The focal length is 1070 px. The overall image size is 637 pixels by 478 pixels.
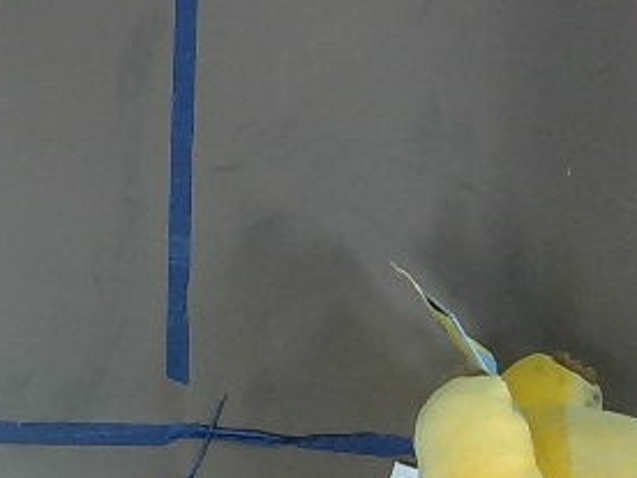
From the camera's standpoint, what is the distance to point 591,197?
0.506 m

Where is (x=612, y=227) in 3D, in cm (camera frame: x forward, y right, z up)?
(50.8, 13.0, 0.5)

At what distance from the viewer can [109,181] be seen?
0.467 metres

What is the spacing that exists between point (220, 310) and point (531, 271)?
0.141 meters

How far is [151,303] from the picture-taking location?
47.0 cm

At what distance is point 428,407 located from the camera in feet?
1.289

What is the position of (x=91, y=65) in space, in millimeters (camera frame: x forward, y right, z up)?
(466, -100, 77)

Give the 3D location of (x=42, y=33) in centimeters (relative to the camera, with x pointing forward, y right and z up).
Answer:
(46.2, -12.1, 9.1)

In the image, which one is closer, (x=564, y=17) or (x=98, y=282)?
(x=98, y=282)

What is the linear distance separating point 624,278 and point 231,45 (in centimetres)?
20.5

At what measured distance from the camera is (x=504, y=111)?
1.638ft

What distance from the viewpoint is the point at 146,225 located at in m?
0.470

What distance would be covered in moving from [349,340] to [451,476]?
127 mm

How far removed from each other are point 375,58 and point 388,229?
0.077 m

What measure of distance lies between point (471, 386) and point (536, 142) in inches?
6.19

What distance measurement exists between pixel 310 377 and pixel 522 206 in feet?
0.402

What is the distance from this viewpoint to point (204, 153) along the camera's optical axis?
475 millimetres

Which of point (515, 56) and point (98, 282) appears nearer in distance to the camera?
point (98, 282)

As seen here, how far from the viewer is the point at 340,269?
48.5 cm

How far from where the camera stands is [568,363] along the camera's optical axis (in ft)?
1.582
